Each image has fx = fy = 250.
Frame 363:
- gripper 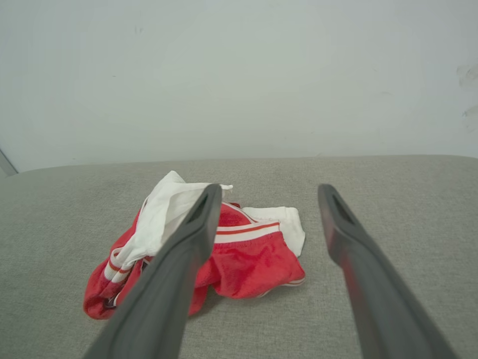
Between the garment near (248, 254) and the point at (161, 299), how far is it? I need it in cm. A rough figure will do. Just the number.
18
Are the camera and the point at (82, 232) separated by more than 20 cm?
Yes.
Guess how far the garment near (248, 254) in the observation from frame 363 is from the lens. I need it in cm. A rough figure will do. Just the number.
24
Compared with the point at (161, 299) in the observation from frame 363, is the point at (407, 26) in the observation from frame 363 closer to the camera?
No.
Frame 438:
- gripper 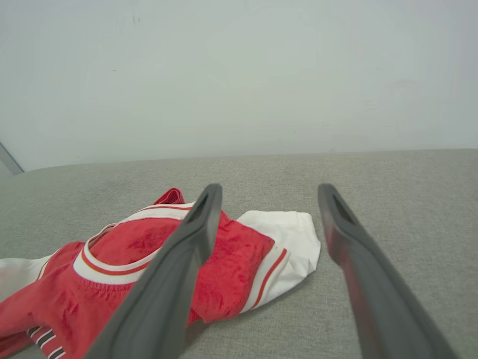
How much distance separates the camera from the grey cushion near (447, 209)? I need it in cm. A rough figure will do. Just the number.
26
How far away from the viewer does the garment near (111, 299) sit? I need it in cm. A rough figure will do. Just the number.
20
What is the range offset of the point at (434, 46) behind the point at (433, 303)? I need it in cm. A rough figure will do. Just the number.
23
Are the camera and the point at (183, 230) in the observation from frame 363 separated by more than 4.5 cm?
Yes.
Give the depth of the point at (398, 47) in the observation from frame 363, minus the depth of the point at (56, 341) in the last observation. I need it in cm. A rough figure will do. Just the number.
26
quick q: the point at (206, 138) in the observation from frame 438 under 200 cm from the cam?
Yes.
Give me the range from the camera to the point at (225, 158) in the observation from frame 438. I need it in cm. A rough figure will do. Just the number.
47
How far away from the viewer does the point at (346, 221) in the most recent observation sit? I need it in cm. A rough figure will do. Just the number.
8
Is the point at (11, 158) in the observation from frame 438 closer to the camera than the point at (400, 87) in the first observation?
No.
